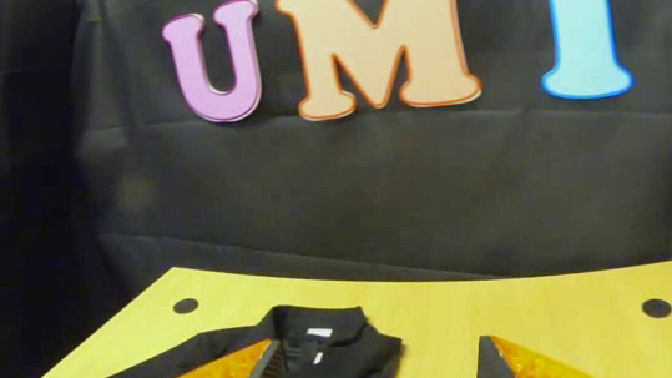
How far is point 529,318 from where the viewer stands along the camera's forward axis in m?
0.54

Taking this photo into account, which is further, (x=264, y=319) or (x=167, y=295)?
(x=167, y=295)

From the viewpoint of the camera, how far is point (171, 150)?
2.901 feet

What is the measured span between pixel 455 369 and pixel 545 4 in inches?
25.79

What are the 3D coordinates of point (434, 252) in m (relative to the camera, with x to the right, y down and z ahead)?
(0.181, 0.132, 0.735)

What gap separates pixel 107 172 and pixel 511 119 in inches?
38.03

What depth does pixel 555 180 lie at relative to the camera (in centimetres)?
63.1

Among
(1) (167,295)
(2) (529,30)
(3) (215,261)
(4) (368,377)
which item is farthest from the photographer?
(3) (215,261)

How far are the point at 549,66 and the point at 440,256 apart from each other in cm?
42.9

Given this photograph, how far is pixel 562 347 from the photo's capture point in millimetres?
462

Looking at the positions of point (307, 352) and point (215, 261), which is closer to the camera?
point (307, 352)

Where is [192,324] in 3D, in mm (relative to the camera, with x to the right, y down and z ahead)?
(-250, 260, 641)

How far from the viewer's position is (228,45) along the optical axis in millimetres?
773

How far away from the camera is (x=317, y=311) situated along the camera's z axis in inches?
24.09

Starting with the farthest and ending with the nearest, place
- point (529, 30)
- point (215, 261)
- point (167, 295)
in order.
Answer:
point (215, 261)
point (167, 295)
point (529, 30)

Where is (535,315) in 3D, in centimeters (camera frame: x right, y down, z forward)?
(29.9, 21.6, 54.5)

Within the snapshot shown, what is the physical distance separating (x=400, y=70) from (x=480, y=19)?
171mm

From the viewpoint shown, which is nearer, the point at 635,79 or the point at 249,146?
the point at 635,79

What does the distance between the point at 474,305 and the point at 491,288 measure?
58mm

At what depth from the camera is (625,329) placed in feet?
1.49

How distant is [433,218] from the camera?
2.359ft

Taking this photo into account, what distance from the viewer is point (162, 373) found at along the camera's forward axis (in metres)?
0.49

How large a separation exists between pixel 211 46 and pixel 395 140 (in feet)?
1.46
